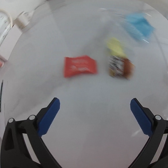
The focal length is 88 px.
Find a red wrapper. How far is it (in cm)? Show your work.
Pixel: (80, 66)
Opposite edges: (63, 67), (96, 64)
Apparent size = √((96 − 63)² + (67 − 64)²) = 33 px
Real size ≈ 8.3 cm
Distance from the camera = focal length × real size ÷ apparent size = 88 × 8.3 ÷ 33 = 22.1 cm
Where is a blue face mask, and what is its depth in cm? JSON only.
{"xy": [138, 24], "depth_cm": 22.6}
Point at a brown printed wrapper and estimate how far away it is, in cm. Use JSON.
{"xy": [120, 68], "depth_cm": 19.7}
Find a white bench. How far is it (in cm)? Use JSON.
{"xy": [89, 94], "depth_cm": 20.0}
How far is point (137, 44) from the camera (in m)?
0.245
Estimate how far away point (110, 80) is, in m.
0.209
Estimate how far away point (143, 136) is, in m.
0.153
